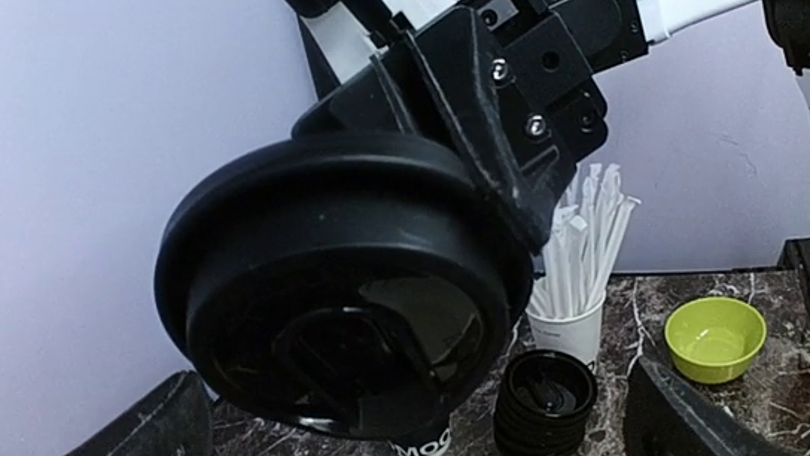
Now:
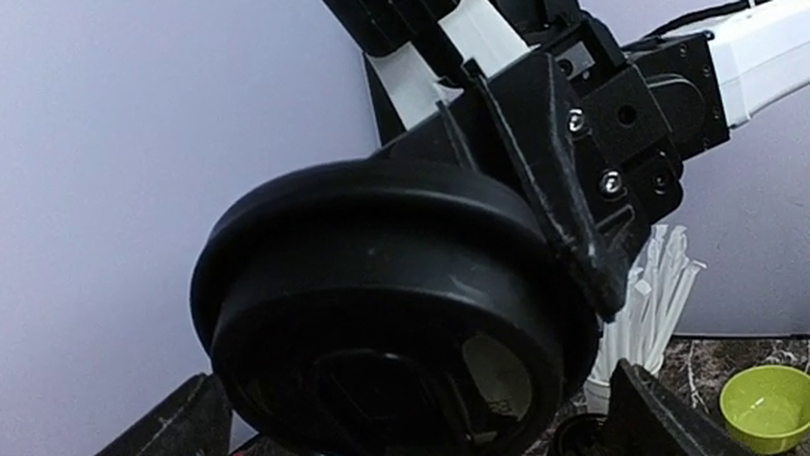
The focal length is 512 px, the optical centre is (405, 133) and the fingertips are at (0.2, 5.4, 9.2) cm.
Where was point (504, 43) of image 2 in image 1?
out of view
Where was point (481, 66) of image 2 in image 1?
[409, 18]
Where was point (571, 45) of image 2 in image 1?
out of view
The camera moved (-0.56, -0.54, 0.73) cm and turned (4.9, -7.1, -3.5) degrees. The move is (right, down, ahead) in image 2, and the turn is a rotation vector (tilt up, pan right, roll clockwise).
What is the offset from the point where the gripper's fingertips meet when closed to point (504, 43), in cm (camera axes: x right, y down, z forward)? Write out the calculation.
Same point in image 1: out of view, so can't triangulate
Estimated depth ≈ 16.8 cm
Right of the camera = (x - centre x) × depth / focal length = (504 - 405) × 16.8 / 512 = 3.2 cm
Down from the camera = (y - centre y) × depth / focal length = (43 - 133) × 16.8 / 512 = -3.0 cm
From the fingertips = (right, down, depth) - fingertips = (3.2, -3.0, 16.8) - (0.2, 5.4, 9.2) = (3.0, -8.4, 7.6) cm
Between the fingers? no
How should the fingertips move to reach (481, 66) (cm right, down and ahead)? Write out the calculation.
Same point in image 1: (409, 18)
Lens distortion: too large to triangulate
Estimated depth ≈ 16.6 cm
Right of the camera = (x - centre x) × depth / focal length = (481 - 405) × 16.6 / 512 = 2.5 cm
Down from the camera = (y - centre y) × depth / focal length = (66 - 133) × 16.6 / 512 = -2.2 cm
From the fingertips = (right, down, depth) - fingertips = (2.5, -2.2, 16.6) - (0.2, 5.4, 9.2) = (2.3, -7.6, 7.4) cm
Between the fingers? no
